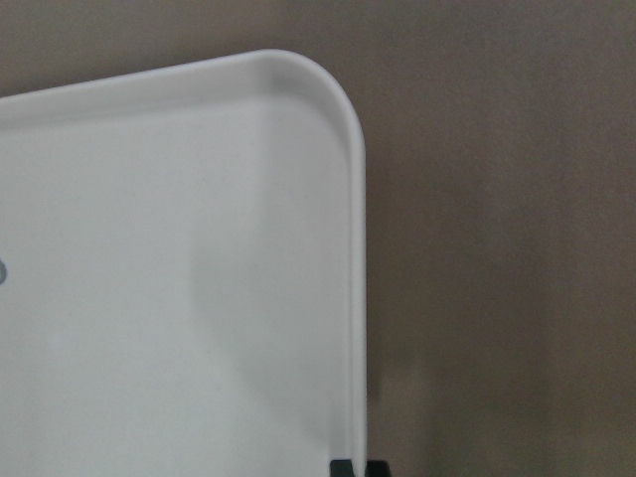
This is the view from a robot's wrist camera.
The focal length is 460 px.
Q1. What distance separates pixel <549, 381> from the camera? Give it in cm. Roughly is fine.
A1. 17

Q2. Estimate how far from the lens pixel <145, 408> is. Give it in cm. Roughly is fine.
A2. 21

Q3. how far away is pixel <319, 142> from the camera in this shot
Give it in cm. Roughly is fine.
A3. 18

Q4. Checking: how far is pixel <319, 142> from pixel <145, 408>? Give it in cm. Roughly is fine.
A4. 14

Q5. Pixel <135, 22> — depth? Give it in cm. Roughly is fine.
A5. 21

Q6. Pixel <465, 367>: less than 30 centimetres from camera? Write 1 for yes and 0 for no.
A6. 1

